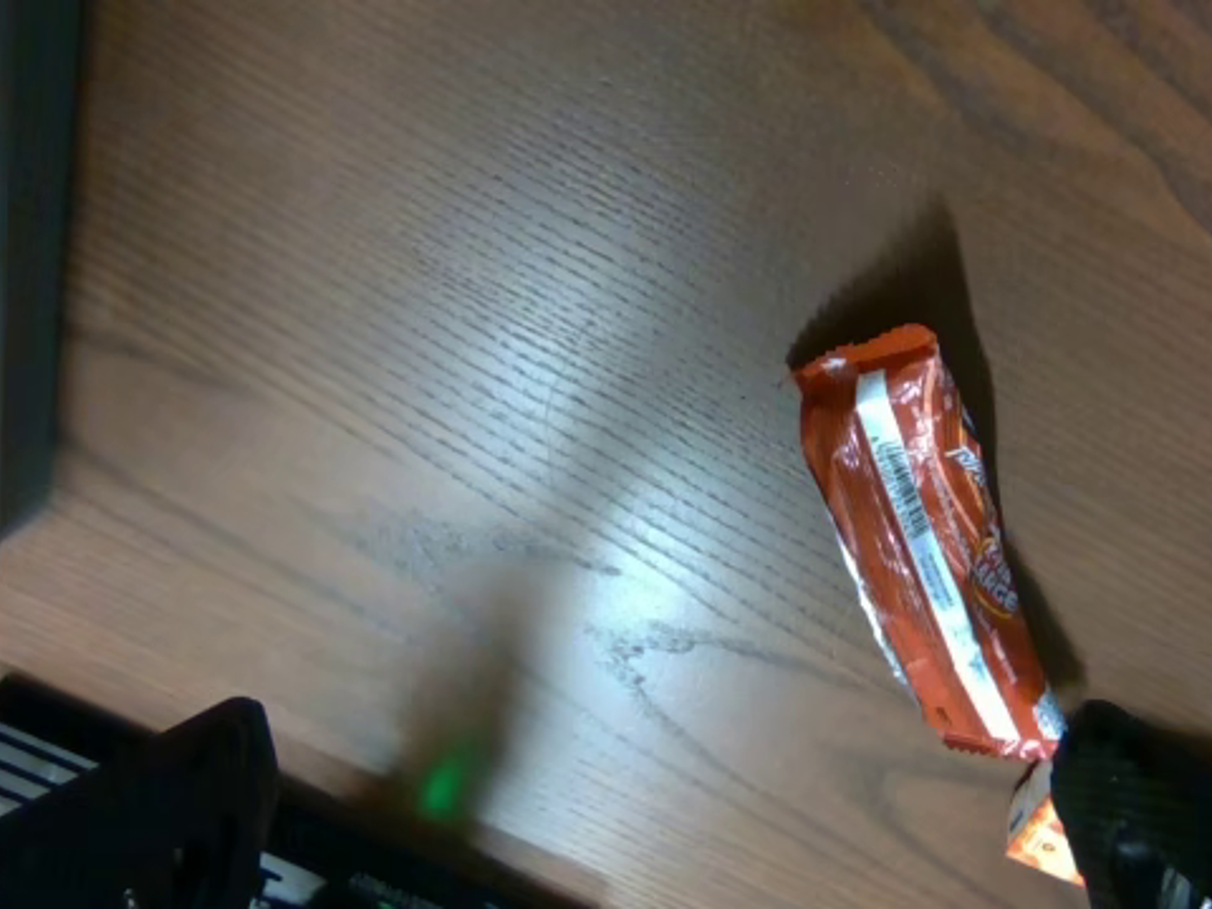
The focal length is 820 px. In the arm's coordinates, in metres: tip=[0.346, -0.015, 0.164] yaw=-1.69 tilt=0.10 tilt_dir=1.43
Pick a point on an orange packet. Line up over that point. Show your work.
Orange packet: at (887, 433)
Going straight down, the gripper lands at: (718, 316)
Gap right in the picture ≈ 0.050 m
Gap up in the picture ≈ -0.023 m
Picture right, in the arm's axes = (cos(yaw), sin(yaw)) = (cos(-1.69), sin(-1.69)) = (-0.119, -0.993)
Picture up, in the arm's axes = (-sin(yaw), cos(yaw)) = (0.993, -0.119)
Move = gap right × picture right + gap up × picture up = 0.050 × (-0.119, -0.993) + (-0.023) × (0.993, -0.119) = (-0.029, -0.047) m
Target = tip + move = (0.346, -0.015) + (-0.029, -0.047) = (0.317, -0.062) m
Distance to move = √((-0.029)² + (-0.047)²) = 0.055 m
Lined up already (within 0.02 m)? 0.055 ≥ 0.02, so no
